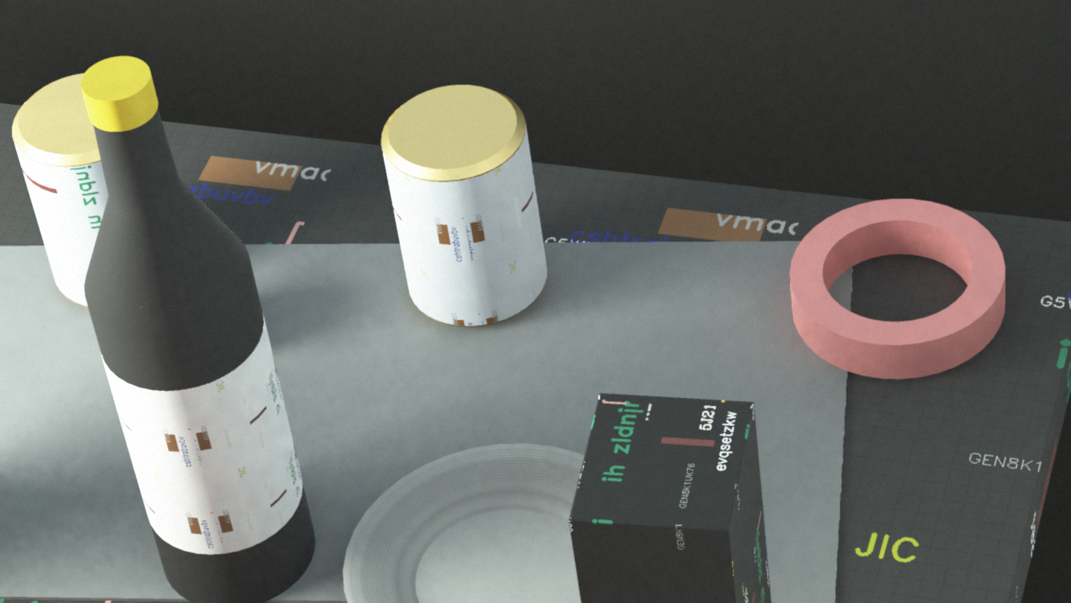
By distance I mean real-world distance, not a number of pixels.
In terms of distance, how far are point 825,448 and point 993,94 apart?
0.472 meters

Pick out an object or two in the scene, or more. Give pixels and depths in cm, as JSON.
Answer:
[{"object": "can", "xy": [465, 205], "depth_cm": 155.6}]

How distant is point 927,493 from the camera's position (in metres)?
1.502

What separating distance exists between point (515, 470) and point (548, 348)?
99 mm

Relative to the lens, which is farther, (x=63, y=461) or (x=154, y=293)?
(x=63, y=461)

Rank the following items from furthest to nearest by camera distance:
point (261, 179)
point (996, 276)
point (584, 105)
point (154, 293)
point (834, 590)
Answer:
point (584, 105), point (261, 179), point (996, 276), point (834, 590), point (154, 293)

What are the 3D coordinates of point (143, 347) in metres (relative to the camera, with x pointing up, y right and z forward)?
(-0.021, -0.174, 1.375)

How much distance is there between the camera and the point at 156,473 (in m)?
1.437

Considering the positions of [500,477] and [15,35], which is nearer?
[500,477]

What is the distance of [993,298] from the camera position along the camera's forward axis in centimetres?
155.8

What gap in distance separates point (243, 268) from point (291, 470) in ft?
0.417

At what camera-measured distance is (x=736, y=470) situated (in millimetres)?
1255

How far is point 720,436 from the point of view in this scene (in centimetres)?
127.0

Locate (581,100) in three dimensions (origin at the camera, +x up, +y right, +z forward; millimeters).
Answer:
(132, 30, 2034)

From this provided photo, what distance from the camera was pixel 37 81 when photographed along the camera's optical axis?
2.170 metres

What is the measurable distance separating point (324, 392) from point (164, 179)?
10.91 inches

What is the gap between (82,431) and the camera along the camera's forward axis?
62.78 inches

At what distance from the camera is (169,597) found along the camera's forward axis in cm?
150.4
